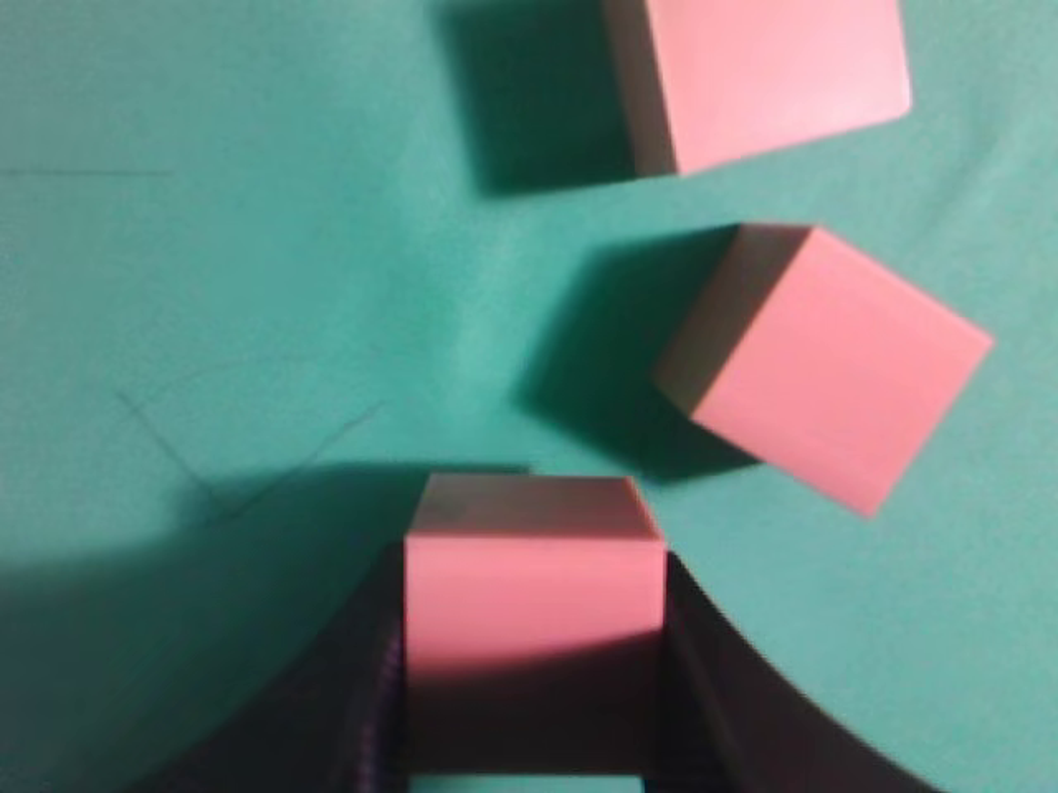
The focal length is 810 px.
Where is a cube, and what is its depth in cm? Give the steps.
Location: (810, 356)
Edges: (704, 291), (931, 430)
Apparent size = sqrt((931 - 704)^2 + (430 - 291)^2) = 266 px
True size ≈ 3.9 cm
Depth = focal length * true size / apparent size = 810 * 3.9 / 266 = 11.9 cm
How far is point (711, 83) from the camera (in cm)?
10.3
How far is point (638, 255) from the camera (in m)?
0.14
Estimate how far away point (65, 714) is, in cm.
14.5
